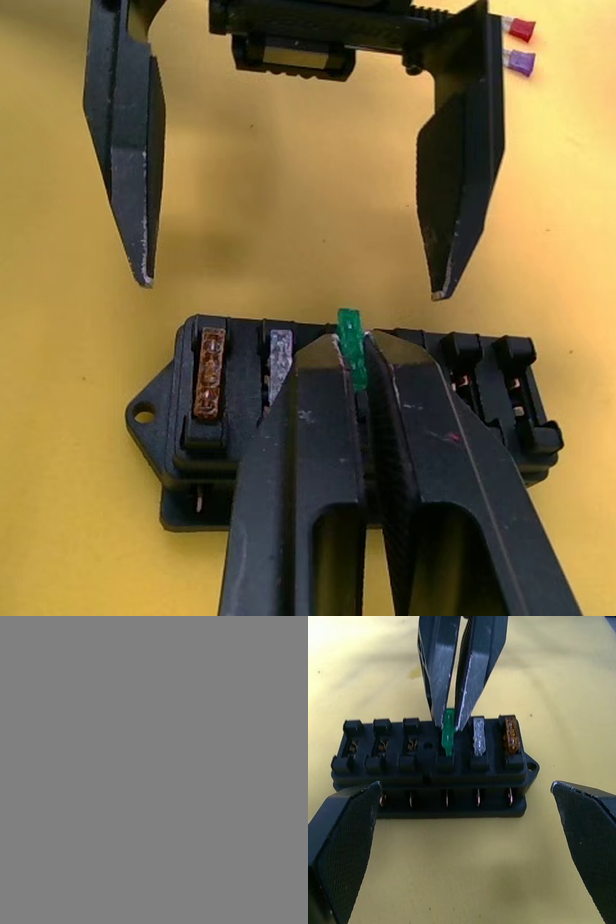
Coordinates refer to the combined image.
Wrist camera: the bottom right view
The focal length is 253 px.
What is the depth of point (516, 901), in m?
0.10
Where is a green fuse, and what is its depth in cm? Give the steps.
Position in the image: (448, 734)
Edges: (446, 754), (450, 708)
Size in the image = √((450 − 446)² + (754 − 708)²) = 46 px
Real size ≈ 2.0 cm
Depth = focal length × real size ÷ size in the image = 253 × 2.0 ÷ 46 = 11.0 cm
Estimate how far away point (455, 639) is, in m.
0.10
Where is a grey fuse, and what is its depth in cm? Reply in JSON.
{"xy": [479, 735], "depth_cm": 11.3}
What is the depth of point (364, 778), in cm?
11.5
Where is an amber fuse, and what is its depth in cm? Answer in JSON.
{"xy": [511, 735], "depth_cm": 11.3}
